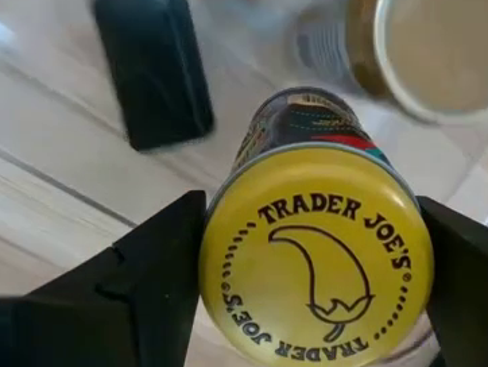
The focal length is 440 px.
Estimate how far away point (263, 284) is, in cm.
8.5
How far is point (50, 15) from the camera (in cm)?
21.5
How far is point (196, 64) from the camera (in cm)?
14.9
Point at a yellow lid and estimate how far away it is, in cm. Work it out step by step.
Position in the image: (317, 251)
Opposite edges: (200, 261), (432, 261)
Size in pixels = 432 − 200 = 232 px
Real size ≈ 4.5 cm
Distance = focal length × real size / size in pixels = 440 × 4.5 / 232 = 8.5 cm
